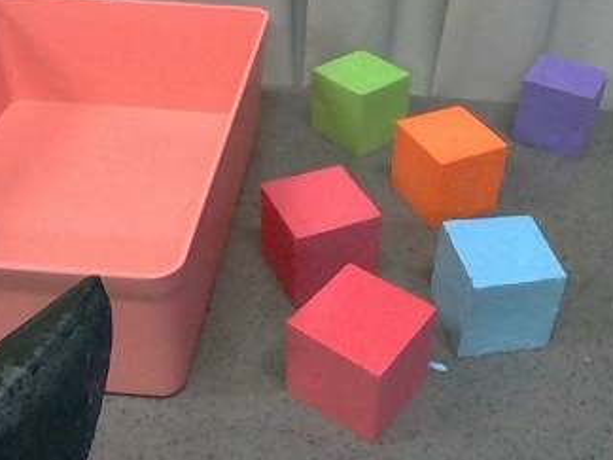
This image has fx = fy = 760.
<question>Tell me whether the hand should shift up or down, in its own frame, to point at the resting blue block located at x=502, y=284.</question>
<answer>Down.</answer>
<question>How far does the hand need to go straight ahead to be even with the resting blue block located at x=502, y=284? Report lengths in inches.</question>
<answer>10.3 inches.</answer>
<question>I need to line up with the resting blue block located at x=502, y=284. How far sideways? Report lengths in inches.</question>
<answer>3.1 inches right.</answer>
